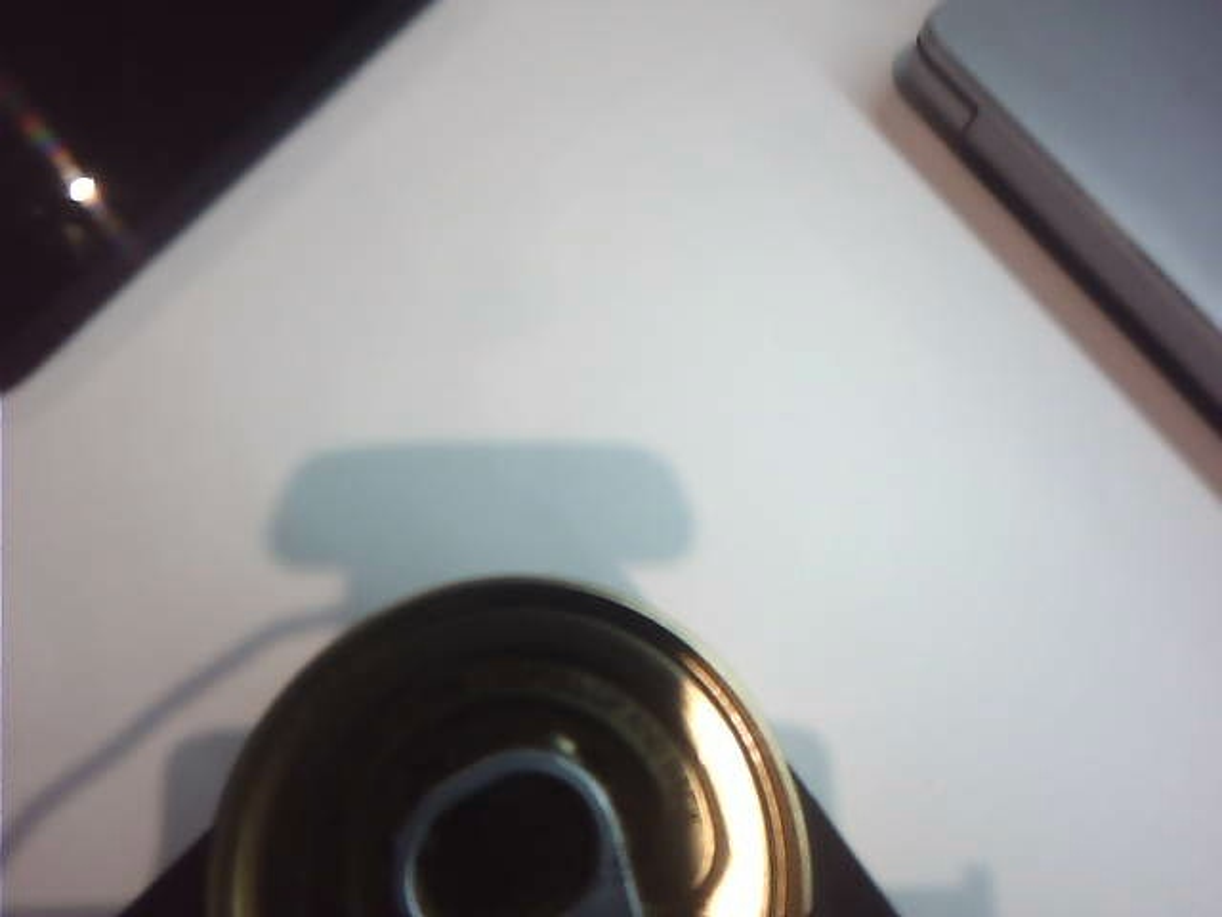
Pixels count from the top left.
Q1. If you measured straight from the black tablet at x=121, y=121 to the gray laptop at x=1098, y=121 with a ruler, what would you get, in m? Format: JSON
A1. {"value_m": 0.223}

